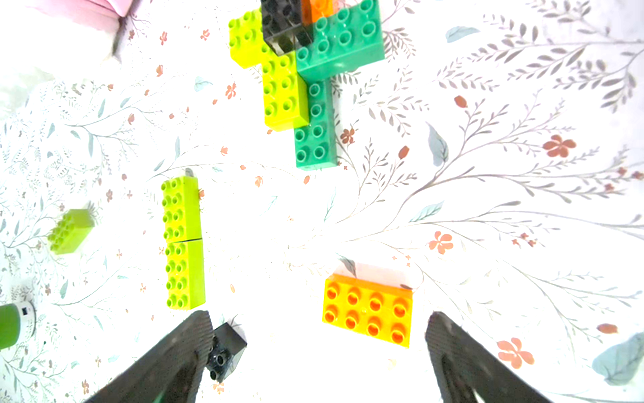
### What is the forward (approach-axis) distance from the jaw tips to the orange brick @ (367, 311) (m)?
0.050 metres.

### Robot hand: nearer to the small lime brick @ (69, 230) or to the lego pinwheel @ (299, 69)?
The lego pinwheel.

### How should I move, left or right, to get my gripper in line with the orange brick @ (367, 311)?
Right.

